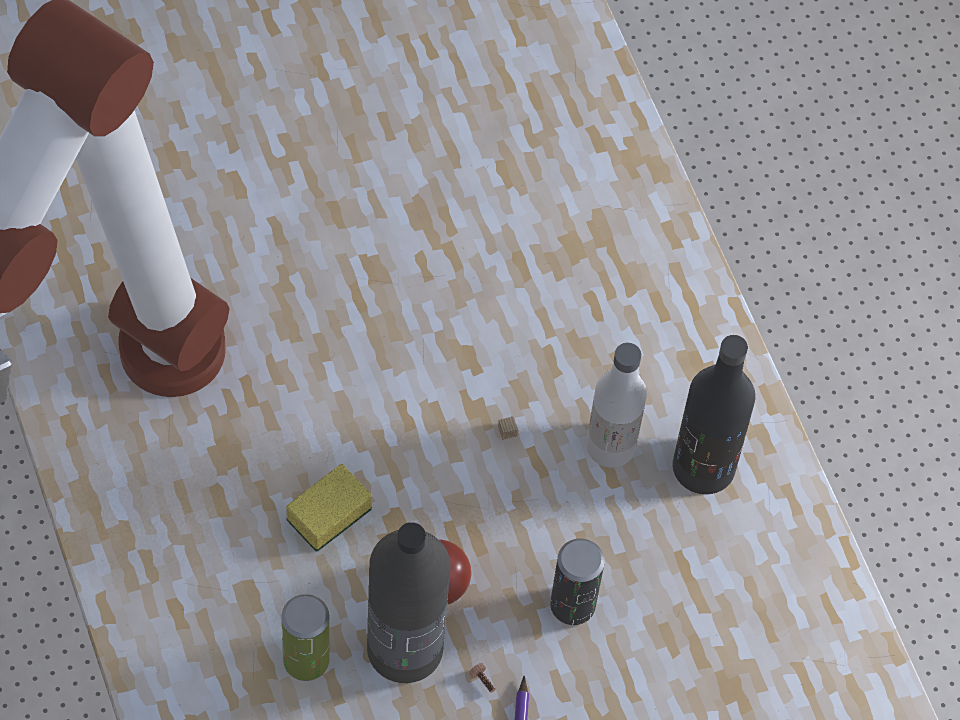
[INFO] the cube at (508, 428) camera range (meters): 3.55
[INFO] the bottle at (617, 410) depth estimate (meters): 3.43
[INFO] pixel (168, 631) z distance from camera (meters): 3.43
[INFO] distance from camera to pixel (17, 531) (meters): 4.45
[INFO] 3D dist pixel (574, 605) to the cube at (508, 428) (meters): 0.26
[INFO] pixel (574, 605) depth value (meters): 3.40
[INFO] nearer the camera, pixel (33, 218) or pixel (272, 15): pixel (33, 218)
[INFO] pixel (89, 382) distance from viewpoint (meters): 3.58
